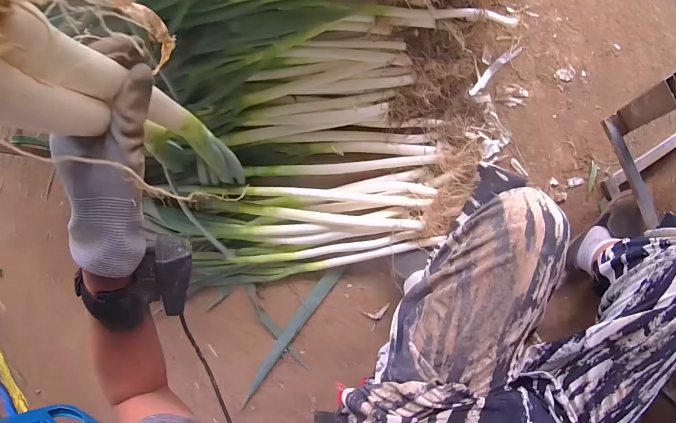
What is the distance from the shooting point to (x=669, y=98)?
286 mm

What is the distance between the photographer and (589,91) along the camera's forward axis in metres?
0.598

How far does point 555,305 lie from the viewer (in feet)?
2.084

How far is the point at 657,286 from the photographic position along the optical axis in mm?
261

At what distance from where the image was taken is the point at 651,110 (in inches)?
13.11

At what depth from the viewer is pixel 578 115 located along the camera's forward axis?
0.611 meters

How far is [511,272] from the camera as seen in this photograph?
30.0cm

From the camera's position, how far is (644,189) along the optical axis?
416mm
